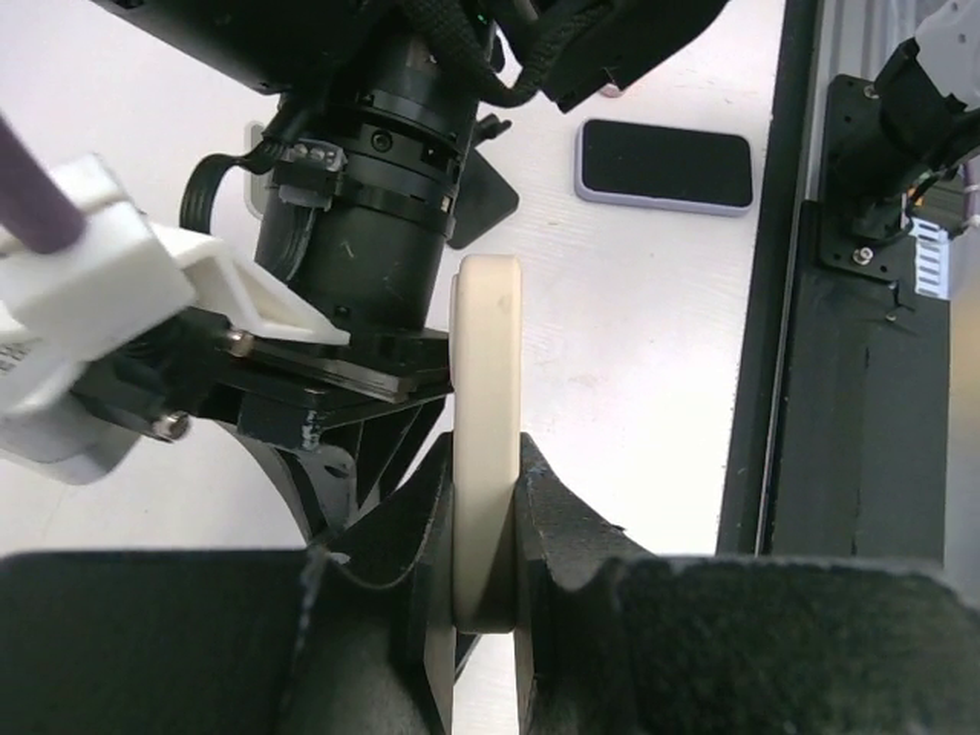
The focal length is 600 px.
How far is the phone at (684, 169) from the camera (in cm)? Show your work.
Real span ≈ 14.8 cm
Endpoints: (576, 158), (750, 176)
Span in the image = √((750 - 576)² + (176 - 158)²) = 175 px
Depth = focal length × real span / span in the image = 600 × 14.8 / 175 = 50.7 cm
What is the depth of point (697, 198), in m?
0.49
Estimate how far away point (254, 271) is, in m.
0.12
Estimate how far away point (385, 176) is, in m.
0.17
